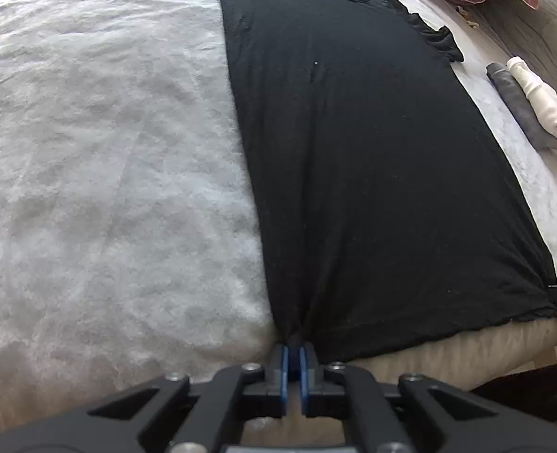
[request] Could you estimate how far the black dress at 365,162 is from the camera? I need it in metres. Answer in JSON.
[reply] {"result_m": 0.237}
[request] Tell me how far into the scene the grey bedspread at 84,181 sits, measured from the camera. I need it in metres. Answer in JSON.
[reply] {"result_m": 0.150}
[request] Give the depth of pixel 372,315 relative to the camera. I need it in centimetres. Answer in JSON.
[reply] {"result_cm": 18.0}
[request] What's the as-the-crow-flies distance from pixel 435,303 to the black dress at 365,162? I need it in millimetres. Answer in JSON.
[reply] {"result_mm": 106}
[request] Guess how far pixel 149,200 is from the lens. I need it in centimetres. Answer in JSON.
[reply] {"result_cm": 16.0}
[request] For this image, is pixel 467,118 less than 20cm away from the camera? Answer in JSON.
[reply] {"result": false}
